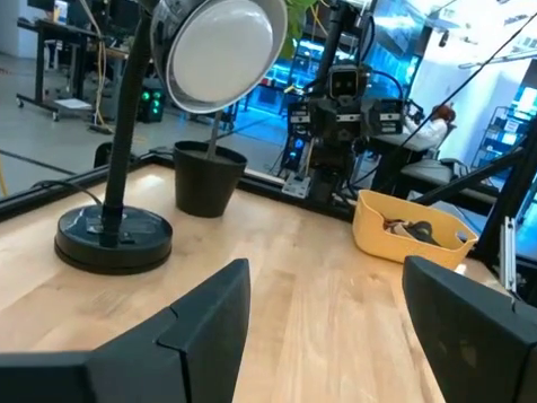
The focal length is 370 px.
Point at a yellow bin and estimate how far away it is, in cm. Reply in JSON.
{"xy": [367, 221], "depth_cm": 61.4}
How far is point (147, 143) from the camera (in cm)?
401.4
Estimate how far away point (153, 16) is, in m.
0.294
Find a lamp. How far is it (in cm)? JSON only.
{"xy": [213, 36], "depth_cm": 28.8}
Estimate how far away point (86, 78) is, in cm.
438.3
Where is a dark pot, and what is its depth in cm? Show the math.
Pixel: (205, 177)
Opposite edges: (175, 173), (235, 187)
Size in pixels = sqrt((235 - 175)^2 + (187 - 173)^2) = 62 px
True size ≈ 9.5 cm
Distance = focal length * true size / size in pixels = 370 * 9.5 / 62 = 56.7 cm
